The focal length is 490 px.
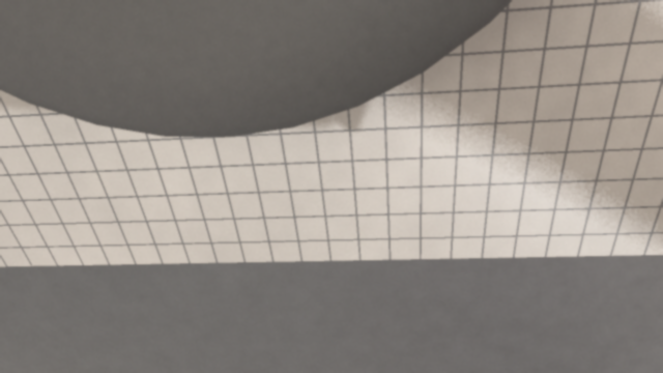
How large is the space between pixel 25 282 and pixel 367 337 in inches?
34.54

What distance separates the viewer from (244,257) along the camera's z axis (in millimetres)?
232

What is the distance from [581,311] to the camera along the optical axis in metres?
1.145

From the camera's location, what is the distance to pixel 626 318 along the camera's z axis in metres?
1.147

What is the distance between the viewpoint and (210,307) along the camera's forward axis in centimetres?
123.3

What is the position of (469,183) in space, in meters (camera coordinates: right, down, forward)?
(0.057, -0.001, 0.200)

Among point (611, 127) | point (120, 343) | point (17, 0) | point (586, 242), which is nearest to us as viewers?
point (17, 0)

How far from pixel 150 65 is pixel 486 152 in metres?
0.128

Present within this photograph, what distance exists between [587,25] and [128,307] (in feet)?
4.276

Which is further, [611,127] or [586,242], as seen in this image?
[586,242]

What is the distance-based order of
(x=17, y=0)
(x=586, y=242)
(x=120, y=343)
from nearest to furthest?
(x=17, y=0) → (x=586, y=242) → (x=120, y=343)

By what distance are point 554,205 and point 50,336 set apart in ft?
4.904

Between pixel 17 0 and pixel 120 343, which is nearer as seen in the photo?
pixel 17 0

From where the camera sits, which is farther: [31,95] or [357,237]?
[357,237]

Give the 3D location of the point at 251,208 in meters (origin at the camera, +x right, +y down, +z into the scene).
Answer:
(-0.035, 0.010, 0.215)

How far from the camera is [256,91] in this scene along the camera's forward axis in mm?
164

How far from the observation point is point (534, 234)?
21.1cm

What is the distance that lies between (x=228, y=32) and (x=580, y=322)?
48.97 inches

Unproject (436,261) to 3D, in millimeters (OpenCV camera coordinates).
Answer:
(235, 168, 1093)

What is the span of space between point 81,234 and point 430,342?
1142 millimetres

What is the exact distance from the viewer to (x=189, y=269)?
1166 mm

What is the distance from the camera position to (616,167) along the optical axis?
19.0 cm

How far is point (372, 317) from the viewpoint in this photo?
121.0 centimetres
